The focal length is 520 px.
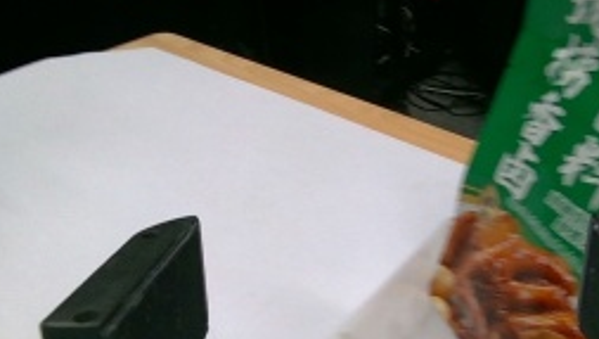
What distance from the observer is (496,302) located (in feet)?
0.87

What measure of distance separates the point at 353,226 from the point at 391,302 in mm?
116

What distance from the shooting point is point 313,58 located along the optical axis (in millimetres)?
1763

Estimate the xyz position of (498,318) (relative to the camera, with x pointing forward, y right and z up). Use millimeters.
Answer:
(263, 107, -80)

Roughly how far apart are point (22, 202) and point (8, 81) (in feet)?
0.81

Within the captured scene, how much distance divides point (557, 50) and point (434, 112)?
1688 mm

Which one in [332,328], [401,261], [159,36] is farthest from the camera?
[159,36]

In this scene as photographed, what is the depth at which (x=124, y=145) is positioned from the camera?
51.0 centimetres

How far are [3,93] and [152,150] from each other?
22.4 centimetres

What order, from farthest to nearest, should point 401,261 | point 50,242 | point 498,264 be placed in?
point 50,242 → point 401,261 → point 498,264

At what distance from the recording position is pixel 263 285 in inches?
13.96

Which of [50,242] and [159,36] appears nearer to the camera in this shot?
[50,242]

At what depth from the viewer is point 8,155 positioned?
0.50 m

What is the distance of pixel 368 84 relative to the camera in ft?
5.62

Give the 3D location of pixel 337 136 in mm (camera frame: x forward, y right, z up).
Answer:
(510, 39, 32)

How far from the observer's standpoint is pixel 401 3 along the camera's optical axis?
181.9 cm

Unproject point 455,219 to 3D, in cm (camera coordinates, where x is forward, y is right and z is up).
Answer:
(30.8, 9.7, -3.1)

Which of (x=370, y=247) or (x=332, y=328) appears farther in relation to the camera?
(x=370, y=247)

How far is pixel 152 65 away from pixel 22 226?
0.30 meters

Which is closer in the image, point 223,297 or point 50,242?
point 223,297

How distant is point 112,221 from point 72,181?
0.07 m

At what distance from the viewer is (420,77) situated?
2.01 metres

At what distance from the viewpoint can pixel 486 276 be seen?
27.4cm
